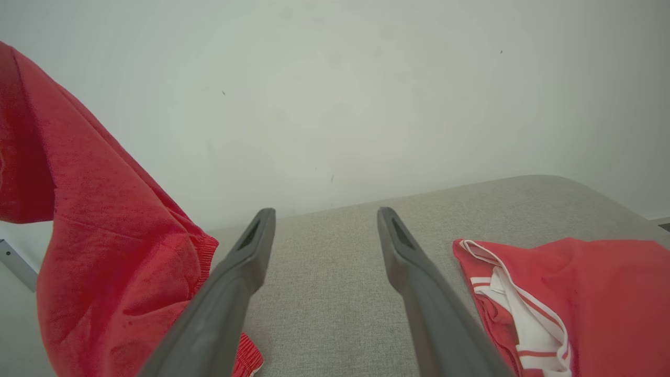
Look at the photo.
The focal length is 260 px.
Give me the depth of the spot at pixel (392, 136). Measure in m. 0.551 m
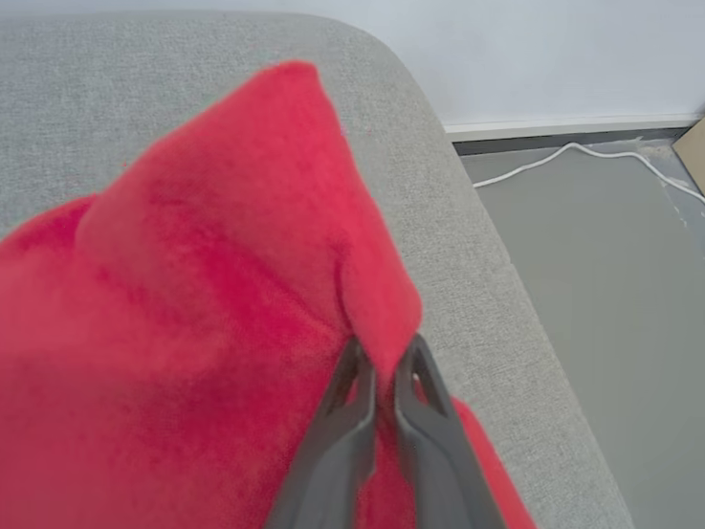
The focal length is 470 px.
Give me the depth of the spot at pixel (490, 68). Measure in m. 0.609 m
